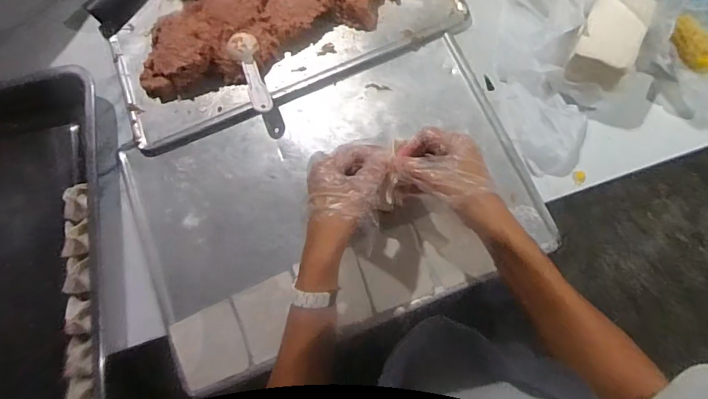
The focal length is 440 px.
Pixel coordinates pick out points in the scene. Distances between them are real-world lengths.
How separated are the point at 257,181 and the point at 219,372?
8.97 inches

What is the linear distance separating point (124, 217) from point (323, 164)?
298 millimetres

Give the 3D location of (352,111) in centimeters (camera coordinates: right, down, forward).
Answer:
(-0.3, -11.1, 56.0)

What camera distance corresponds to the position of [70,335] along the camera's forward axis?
0.528 meters

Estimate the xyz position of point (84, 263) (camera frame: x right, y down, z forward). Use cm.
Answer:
(-32.6, 7.7, 53.4)

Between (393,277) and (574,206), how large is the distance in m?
0.872

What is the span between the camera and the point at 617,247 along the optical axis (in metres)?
1.159

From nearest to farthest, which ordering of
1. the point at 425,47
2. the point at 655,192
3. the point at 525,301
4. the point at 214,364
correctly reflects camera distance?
the point at 525,301, the point at 214,364, the point at 425,47, the point at 655,192

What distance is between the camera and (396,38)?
0.567m

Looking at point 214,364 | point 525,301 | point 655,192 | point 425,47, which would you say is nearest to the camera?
point 525,301

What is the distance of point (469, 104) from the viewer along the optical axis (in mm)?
538

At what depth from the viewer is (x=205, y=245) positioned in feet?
1.792

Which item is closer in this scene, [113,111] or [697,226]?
[113,111]

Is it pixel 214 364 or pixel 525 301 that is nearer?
pixel 525 301

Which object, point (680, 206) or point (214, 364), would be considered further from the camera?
point (680, 206)

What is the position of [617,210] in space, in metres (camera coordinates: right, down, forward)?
(0.680, 0.028, 1.156)

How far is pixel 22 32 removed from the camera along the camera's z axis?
80.2 cm

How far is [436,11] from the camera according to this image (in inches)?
22.24

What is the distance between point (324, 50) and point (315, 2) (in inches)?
2.36

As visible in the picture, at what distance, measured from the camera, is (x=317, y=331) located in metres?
0.425

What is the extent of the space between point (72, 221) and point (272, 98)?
294mm

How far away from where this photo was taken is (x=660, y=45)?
50.1cm

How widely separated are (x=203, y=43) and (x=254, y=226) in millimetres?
236
